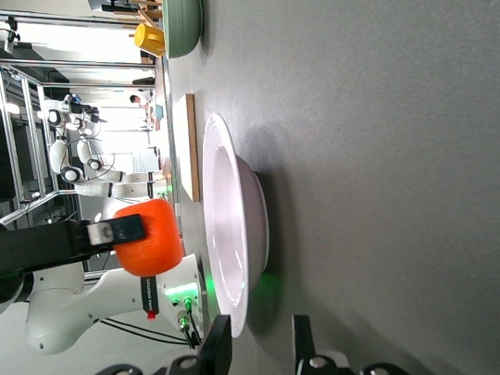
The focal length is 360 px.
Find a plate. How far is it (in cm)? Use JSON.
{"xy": [227, 240], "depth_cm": 41.4}
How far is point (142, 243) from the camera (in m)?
0.35
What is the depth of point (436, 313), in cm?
13.0
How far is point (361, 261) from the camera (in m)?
0.18
